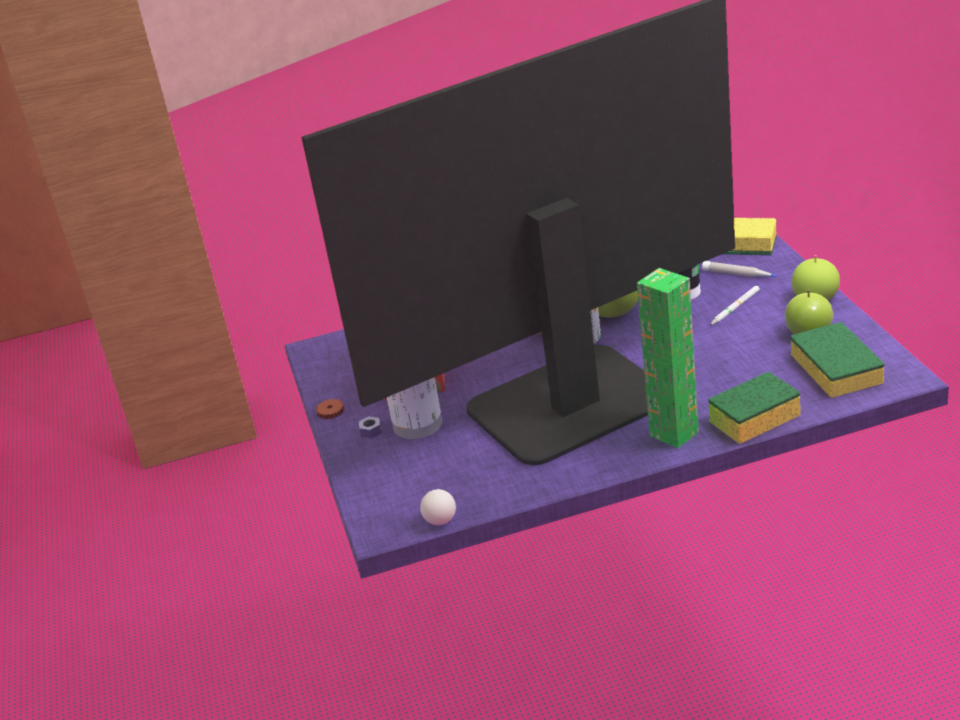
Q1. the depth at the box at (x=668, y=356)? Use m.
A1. 1.52 m from the camera.

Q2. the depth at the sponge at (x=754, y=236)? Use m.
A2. 1.93 m from the camera.

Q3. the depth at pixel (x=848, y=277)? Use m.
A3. 3.37 m from the camera.

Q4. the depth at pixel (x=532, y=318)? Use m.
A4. 1.60 m from the camera.

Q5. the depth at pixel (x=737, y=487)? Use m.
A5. 2.75 m from the camera.

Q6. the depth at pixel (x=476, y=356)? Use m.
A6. 1.58 m from the camera.

